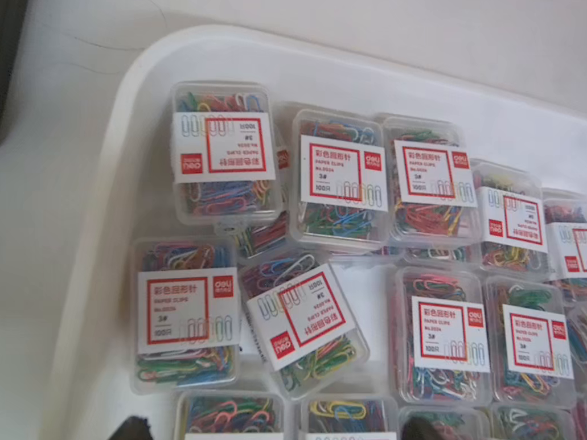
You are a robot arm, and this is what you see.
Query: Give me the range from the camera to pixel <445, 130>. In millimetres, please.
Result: approx. 245 mm
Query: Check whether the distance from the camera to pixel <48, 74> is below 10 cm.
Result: no
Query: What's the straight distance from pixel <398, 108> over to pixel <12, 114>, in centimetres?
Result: approx. 23.5 cm
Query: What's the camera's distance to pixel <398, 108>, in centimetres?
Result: approx. 25.3 cm
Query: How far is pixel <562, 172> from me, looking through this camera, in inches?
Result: approx. 11.2 in
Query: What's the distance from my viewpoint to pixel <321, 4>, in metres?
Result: approx. 0.301 m
